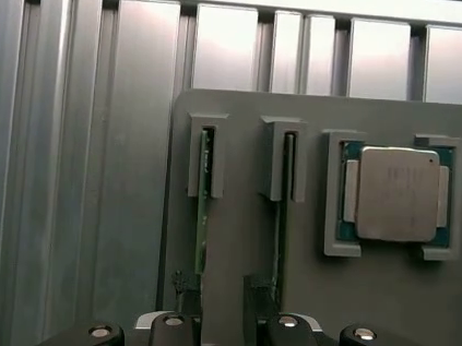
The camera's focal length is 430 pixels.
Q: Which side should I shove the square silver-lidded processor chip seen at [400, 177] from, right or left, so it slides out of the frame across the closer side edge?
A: left
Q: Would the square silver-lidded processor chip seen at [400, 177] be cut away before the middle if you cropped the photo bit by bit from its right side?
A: yes
